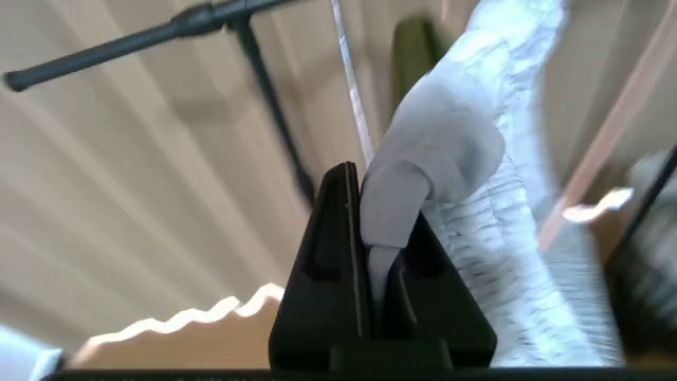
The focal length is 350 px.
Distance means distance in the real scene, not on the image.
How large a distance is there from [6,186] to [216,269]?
0.56 metres

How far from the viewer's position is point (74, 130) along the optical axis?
695 millimetres

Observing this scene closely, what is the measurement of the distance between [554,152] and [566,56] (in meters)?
0.31

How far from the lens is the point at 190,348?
128.9 centimetres

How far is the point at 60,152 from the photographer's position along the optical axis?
0.73 metres

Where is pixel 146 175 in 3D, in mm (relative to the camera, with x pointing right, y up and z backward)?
(-451, 35, -802)

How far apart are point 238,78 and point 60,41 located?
0.974 feet

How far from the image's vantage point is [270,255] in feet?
3.63

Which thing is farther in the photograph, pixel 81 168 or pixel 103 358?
pixel 103 358

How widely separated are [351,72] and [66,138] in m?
0.61

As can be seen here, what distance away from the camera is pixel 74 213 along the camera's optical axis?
850 millimetres

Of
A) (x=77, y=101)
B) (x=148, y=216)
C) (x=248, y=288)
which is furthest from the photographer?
(x=248, y=288)

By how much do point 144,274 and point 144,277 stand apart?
0.02m

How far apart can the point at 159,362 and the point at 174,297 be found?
29.1 centimetres

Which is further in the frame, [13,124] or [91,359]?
[91,359]

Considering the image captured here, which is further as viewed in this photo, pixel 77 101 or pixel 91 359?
pixel 91 359

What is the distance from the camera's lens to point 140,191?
83.2cm

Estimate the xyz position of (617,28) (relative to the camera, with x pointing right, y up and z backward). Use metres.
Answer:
(0.597, 0.347, -0.729)

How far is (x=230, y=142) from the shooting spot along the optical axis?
773 mm

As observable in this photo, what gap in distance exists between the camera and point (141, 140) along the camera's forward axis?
2.408 feet

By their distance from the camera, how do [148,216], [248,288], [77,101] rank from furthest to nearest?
[248,288]
[148,216]
[77,101]

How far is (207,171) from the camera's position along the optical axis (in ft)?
2.71

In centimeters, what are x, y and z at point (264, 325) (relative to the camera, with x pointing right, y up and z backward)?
(-27.4, -50.9, -128.5)
